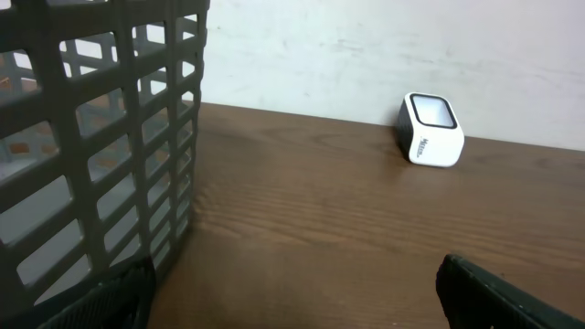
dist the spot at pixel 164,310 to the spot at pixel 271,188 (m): 0.192
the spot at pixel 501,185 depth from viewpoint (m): 0.481
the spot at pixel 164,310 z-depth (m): 0.243
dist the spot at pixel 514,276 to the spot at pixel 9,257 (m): 0.415
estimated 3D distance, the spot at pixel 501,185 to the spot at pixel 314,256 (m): 0.364
